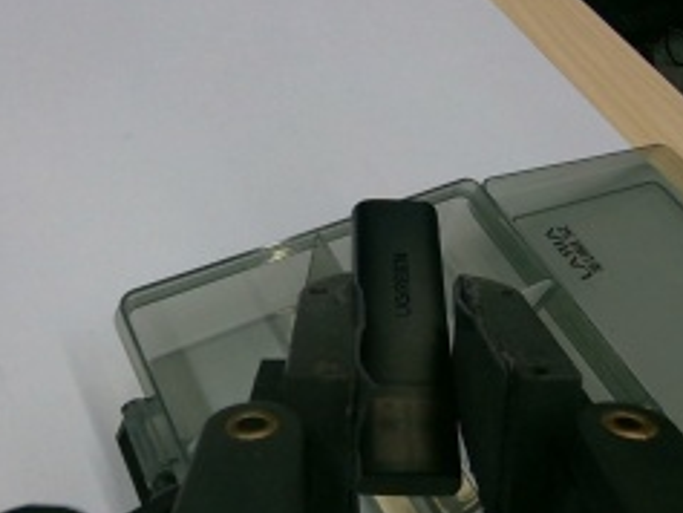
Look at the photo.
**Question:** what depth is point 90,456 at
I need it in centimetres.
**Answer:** 19.0

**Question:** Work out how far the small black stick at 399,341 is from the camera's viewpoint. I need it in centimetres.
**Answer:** 9.3

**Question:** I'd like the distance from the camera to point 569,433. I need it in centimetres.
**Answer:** 7.3

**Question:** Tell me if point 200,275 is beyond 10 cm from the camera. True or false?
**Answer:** True.

